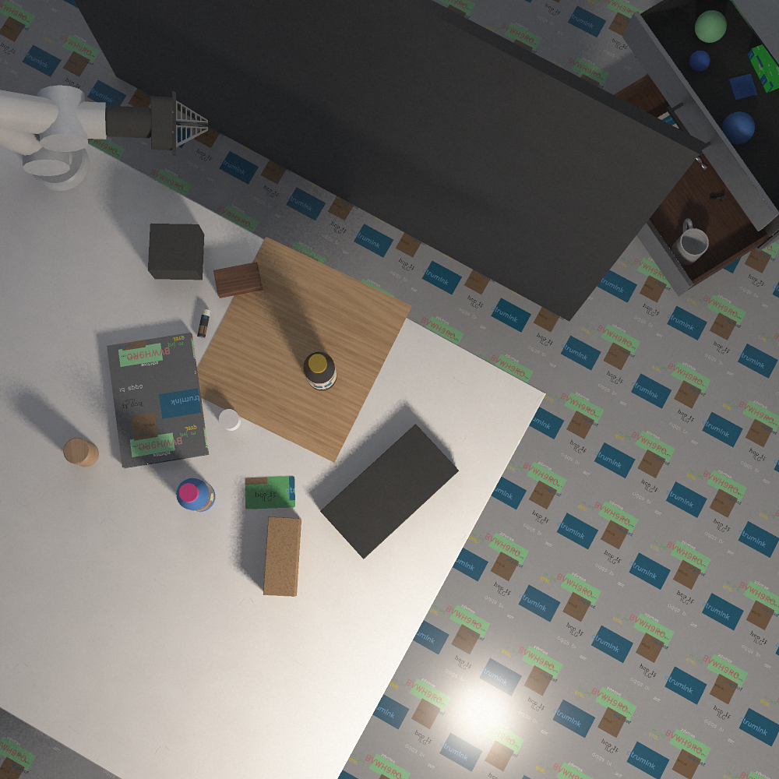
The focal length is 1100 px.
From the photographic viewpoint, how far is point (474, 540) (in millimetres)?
2673

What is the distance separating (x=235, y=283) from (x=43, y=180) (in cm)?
39.0

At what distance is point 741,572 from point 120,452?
156.0 cm

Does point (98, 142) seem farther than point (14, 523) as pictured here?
Yes

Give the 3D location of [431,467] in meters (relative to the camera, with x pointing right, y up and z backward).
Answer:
(0.071, -0.132, -1.879)

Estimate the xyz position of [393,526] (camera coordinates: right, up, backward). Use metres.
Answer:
(0.007, -0.233, -1.863)

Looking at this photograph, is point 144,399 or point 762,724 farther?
point 762,724

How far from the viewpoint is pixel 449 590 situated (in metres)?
2.654

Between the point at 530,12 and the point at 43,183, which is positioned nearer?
the point at 43,183

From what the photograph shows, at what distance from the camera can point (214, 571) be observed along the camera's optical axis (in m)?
1.879

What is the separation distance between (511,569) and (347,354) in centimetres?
95.4

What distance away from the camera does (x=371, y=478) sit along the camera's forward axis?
6.152 feet

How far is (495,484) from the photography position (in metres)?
1.905

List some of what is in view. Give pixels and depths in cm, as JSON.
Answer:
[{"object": "battery", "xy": [203, 323], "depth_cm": 193.1}, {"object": "bottle", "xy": [320, 371], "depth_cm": 180.0}]

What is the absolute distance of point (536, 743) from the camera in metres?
2.600

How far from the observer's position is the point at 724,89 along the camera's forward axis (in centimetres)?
235.7

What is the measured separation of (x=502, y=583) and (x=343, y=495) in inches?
35.74

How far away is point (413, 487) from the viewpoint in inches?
73.75
